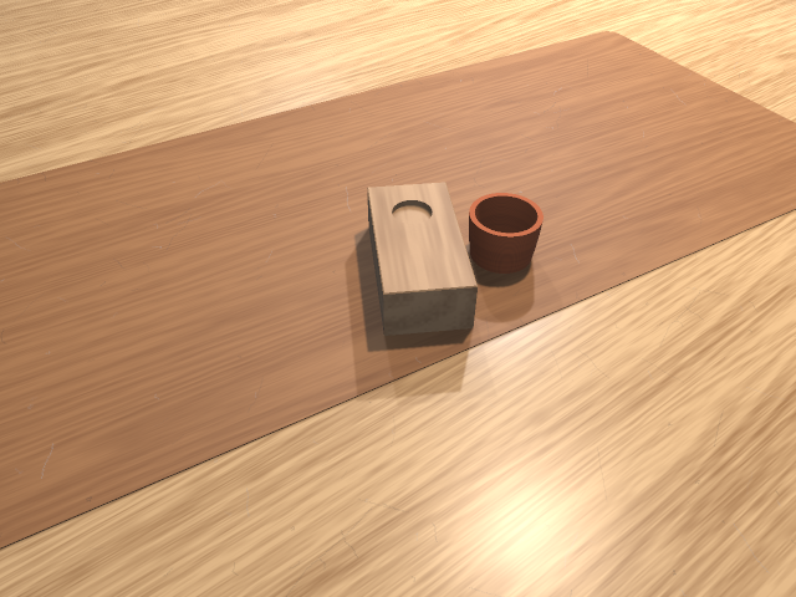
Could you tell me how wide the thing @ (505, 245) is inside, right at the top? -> 1.2 in
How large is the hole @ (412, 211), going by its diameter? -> 0.8 in
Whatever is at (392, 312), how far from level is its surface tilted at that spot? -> 90°
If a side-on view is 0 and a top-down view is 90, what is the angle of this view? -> 43°
